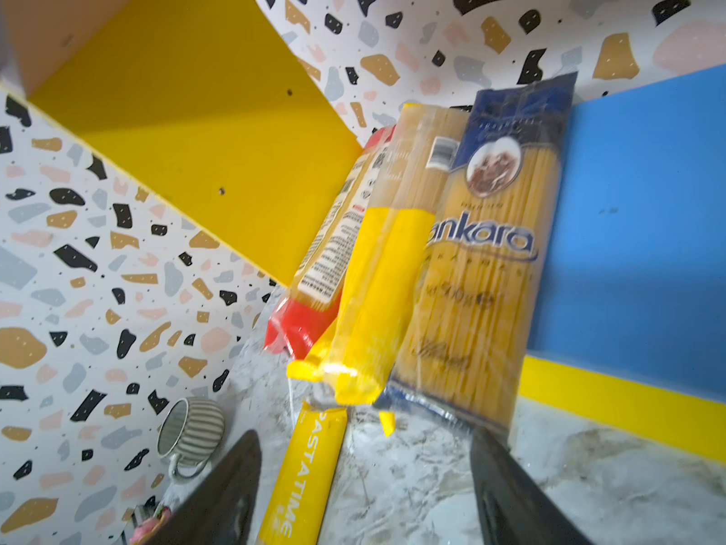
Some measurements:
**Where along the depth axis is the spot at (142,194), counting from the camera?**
58.5 centimeters

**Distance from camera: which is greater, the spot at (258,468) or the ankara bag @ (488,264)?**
the ankara bag @ (488,264)

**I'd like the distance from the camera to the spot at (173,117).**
25.3 centimeters

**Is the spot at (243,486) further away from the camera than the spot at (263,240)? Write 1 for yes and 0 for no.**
0

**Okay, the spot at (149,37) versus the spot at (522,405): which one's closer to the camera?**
the spot at (149,37)

